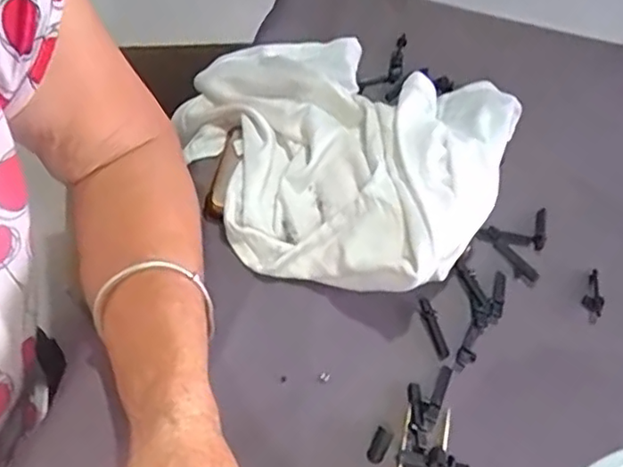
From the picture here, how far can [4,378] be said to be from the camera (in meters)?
0.310

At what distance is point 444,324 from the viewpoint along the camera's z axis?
0.365 meters

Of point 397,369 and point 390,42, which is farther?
point 390,42

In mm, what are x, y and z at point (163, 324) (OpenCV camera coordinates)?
(-66, 41, 285)

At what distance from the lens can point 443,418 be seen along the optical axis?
0.332m

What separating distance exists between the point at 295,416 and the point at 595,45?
0.430 metres

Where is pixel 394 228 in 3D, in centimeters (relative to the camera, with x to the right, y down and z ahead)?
(4.6, -0.3, 35.1)

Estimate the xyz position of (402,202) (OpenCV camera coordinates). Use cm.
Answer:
(5.1, -1.7, 35.8)

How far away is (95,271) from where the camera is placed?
1.103ft

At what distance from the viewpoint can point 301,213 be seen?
15.16 inches

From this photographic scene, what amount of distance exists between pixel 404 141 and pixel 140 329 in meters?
0.187

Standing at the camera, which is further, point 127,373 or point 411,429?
point 411,429

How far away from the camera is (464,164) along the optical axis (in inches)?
14.81

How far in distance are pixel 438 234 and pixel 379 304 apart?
59mm

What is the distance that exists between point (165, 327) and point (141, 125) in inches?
4.88

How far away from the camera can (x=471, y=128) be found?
40.8 centimetres

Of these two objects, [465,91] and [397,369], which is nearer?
[397,369]

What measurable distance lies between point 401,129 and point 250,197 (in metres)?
0.100

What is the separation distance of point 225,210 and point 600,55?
37.2cm

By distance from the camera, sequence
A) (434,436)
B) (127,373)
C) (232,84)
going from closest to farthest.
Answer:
(127,373), (434,436), (232,84)

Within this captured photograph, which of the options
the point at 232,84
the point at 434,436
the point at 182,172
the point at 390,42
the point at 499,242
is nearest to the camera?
the point at 434,436

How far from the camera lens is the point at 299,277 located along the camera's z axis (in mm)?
372

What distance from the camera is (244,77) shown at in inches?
18.06
